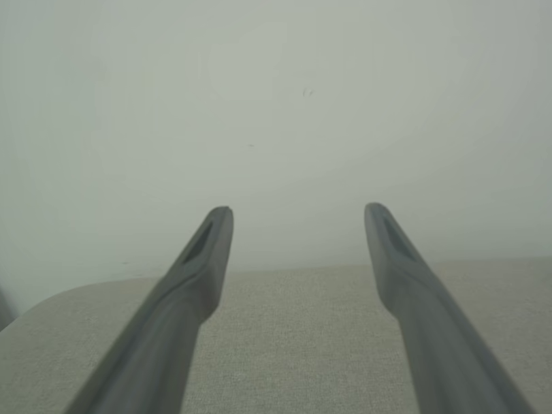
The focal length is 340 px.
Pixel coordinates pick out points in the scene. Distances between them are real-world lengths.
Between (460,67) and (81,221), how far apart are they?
765 mm

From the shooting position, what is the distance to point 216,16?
540mm

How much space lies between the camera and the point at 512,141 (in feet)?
1.906

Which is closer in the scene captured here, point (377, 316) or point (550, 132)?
point (377, 316)

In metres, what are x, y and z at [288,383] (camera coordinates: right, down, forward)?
(0.012, 0.156, 0.303)

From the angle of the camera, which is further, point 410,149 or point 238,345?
point 410,149

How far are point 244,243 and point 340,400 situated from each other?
0.428 meters

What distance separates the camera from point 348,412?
10.61 inches

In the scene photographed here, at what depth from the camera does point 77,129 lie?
62.1 cm

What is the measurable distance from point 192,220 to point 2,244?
395 millimetres

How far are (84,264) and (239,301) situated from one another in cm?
45.4

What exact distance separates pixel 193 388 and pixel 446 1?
25.44 inches

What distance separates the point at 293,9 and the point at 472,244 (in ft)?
1.868

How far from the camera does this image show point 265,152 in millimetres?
615

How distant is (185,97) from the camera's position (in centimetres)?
58.9

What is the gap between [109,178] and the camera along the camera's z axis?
0.654 metres

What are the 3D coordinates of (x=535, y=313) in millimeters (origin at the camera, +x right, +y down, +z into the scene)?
(291, 121, 345)

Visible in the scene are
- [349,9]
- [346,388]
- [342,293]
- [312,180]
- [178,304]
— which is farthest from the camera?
[312,180]

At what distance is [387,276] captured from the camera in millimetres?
79

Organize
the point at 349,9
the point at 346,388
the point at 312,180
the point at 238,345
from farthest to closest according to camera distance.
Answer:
the point at 312,180 > the point at 349,9 > the point at 238,345 > the point at 346,388

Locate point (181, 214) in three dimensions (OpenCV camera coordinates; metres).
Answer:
(-0.180, 0.013, 0.673)

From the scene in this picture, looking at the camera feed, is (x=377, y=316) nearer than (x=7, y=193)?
Yes

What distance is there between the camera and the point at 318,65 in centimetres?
55.6
